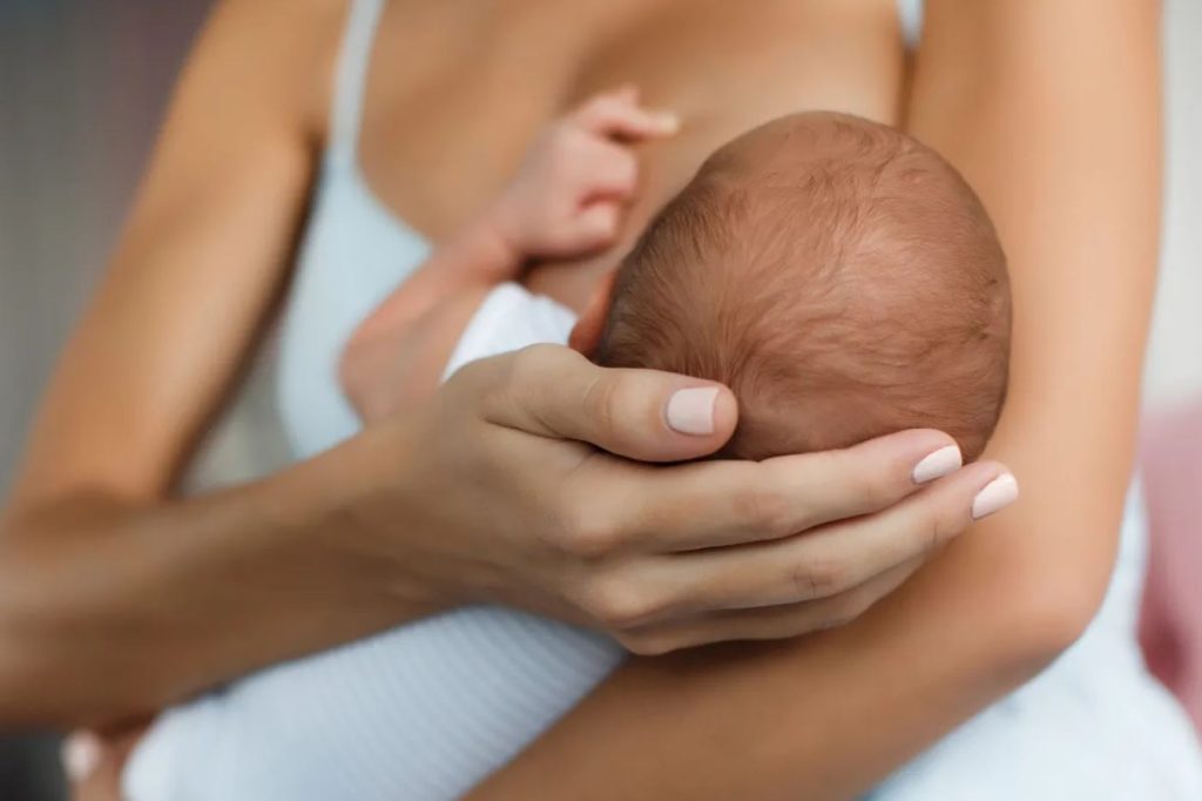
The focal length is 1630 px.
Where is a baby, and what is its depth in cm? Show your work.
Position in the image: (695, 295)
Opposite edges: (136, 800), (917, 145)
Size in pixels = sqrt((917 - 136)^2 + (800 - 145)^2) = 1019 px
Physical size ≈ 29.0 cm
Depth = focal length * physical size / size in pixels = 1630 * 29.0 / 1019 = 46.4 cm
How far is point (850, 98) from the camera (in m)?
0.526
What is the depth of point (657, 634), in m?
0.437
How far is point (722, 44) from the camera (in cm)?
56.0
